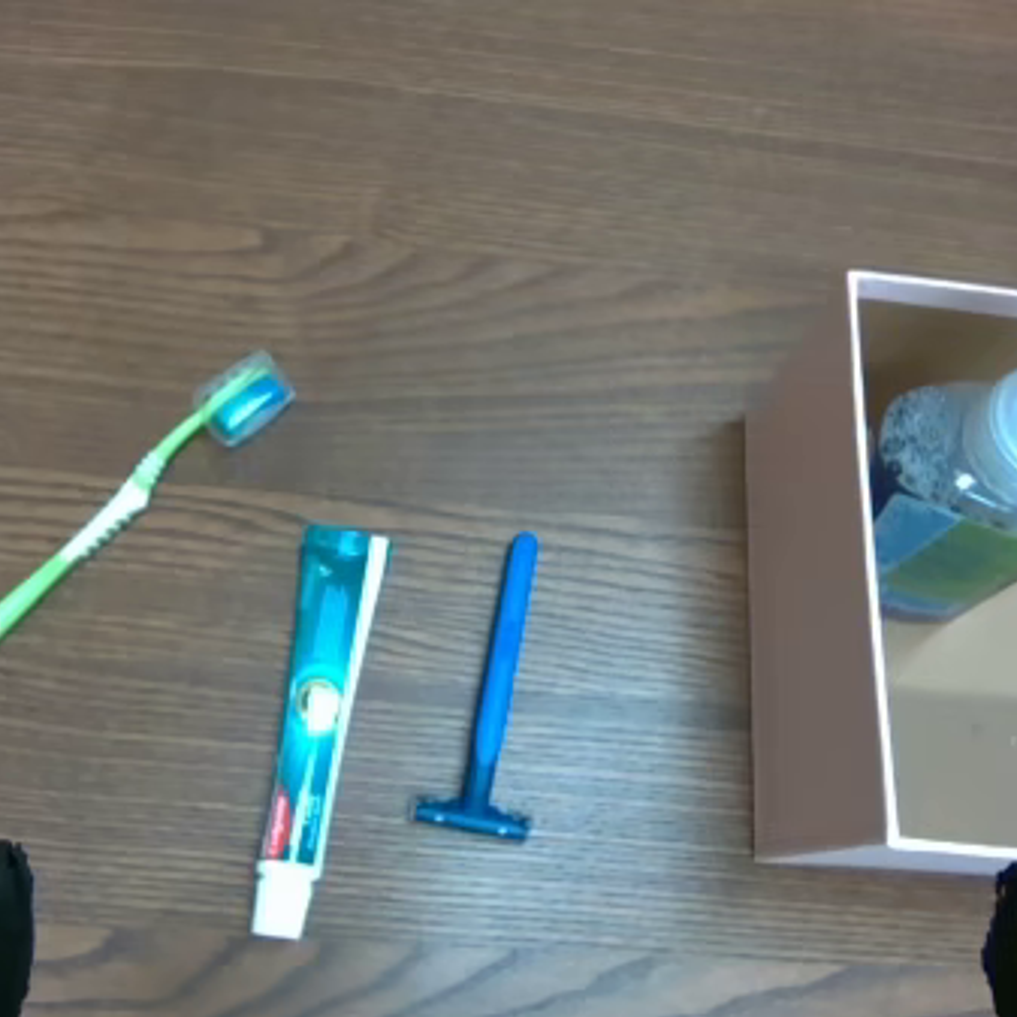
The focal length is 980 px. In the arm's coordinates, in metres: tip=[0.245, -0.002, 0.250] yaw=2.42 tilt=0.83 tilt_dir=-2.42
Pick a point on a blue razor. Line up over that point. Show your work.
Blue razor: at (469, 813)
Where the gripper would land: (409, 913)
Gap right in the picture ~ 0.019 m
Gap up in the picture ~ 0.033 m
Picture right, in the arm's axes = (cos(yaw), sin(yaw)) = (cos(2.42), sin(2.42)) = (-0.751, 0.661)
Picture up, in the arm's axes = (-sin(yaw), cos(yaw)) = (-0.661, -0.751)
Move = gap right * picture right + gap up * picture up = 0.019 * (-0.751, 0.661) + 0.033 * (-0.661, -0.751) = (-0.036, -0.012) m
Goal = tip + move = (0.245, -0.002) + (-0.036, -0.012) = (0.209, -0.014) m
Length of the move = sqrt((-0.036)**2 + (-0.012)**2) = 0.038 m
Lined up before moving (within 0.02 m)? 0.038 >= 0.02, so no
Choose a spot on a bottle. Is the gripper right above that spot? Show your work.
Bottle: at (1000, 454)
Where the gripper would land: (409, 913)
Gap right in the picture ~ 0.165 m
Gap up in the picture ~ 0.128 m
Picture right, in the arm's axes = (cos(yaw), sin(yaw)) = (cos(2.42), sin(2.42)) = (-0.751, 0.661)
Picture up, in the arm's axes = (-sin(yaw), cos(yaw)) = (-0.661, -0.751)
Move = gap right * picture right + gap up * picture up = 0.165 * (-0.751, 0.661) + 0.128 * (-0.661, -0.751) = (-0.209, 0.013) m
Goal = tip + move = (0.245, -0.002) + (-0.209, 0.013) = (0.036, 0.011) m
Length of the move = sqrt((-0.209)**2 + 0.013**2) = 0.209 m
Lined up (within 0.02 m)? 0.209 >= 0.02, so no
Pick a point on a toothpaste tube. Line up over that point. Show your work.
Toothpaste tube: at (342, 556)
Where the gripper would land: (409, 913)
Gap right in the picture ~ -0.031 m
Gap up in the picture ~ 0.126 m
Picture right, in the arm's axes = (cos(yaw), sin(yaw)) = (cos(2.42), sin(2.42)) = (-0.751, 0.661)
Picture up, in the arm's axes = (-sin(yaw), cos(yaw)) = (-0.661, -0.751)
Move = gap right * picture right + gap up * picture up = -0.031 * (-0.751, 0.661) + 0.126 * (-0.661, -0.751) = (-0.060, -0.115) m
Goal = tip + move = (0.245, -0.002) + (-0.060, -0.115) = (0.185, -0.117) m
Length of the move = sqrt((-0.060)**2 + (-0.115)**2) = 0.130 m
Lined up before moving (within 0.02 m)? 0.130 >= 0.02, so no
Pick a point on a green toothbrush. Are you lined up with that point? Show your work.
Green toothbrush: at (242, 402)
Where the gripper would land: (409, 913)
Gap right in the picture ~ -0.073 m
Gap up in the picture ~ 0.186 m
Picture right, in the arm's axes = (cos(yaw), sin(yaw)) = (cos(2.42), sin(2.42)) = (-0.751, 0.661)
Picture up, in the arm's axes = (-sin(yaw), cos(yaw)) = (-0.661, -0.751)
Move = gap right * picture right + gap up * picture up = -0.073 * (-0.751, 0.661) + 0.186 * (-0.661, -0.751) = (-0.068, -0.188) m
Goal = tip + move = (0.245, -0.002) + (-0.068, -0.188) = (0.177, -0.190) m
Length of the move = sqrt((-0.068)**2 + (-0.188)**2) = 0.200 m
Lined up (within 0.02 m)? 0.200 >= 0.02, so no
